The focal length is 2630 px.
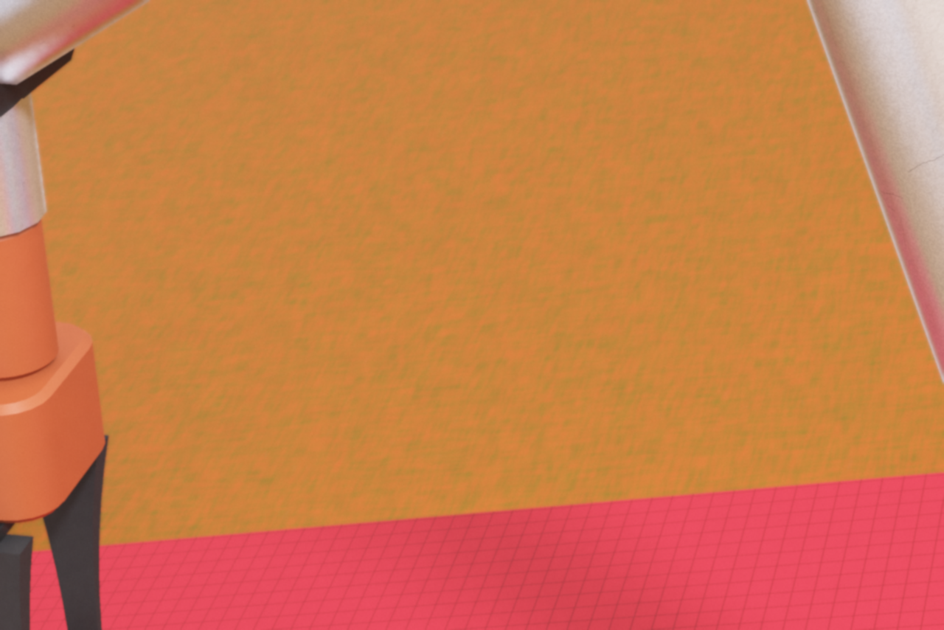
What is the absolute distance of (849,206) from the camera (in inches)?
123.93

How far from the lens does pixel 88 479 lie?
110.9 cm

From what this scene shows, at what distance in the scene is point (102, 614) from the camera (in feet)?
4.580

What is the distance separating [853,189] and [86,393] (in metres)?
2.215

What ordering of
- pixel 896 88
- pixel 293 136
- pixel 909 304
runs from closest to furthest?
pixel 896 88 < pixel 909 304 < pixel 293 136

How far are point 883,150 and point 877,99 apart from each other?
0.017 metres

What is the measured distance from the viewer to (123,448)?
3130 millimetres

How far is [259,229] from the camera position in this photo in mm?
3559

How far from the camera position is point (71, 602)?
114.0 cm

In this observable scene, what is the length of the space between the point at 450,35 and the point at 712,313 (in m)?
1.089

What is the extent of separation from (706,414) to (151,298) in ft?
3.071

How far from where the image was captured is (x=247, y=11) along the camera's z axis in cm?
430.7

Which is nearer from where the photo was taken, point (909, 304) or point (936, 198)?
point (936, 198)

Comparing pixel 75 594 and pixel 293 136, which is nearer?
pixel 75 594

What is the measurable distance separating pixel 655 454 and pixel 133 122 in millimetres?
1491

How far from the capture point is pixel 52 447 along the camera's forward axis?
103.3cm

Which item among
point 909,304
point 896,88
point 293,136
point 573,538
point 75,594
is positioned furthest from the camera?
point 293,136

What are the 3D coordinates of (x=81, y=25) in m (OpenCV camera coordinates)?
(-0.136, -0.101, 0.918)

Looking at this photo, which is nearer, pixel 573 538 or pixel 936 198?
pixel 936 198

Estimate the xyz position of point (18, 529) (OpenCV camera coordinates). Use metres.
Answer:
(-0.524, 0.247, 3.033)

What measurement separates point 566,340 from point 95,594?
1.943 m

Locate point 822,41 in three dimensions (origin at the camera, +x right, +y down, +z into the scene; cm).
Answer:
(9.8, -7.6, 73.5)

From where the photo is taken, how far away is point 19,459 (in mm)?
1024
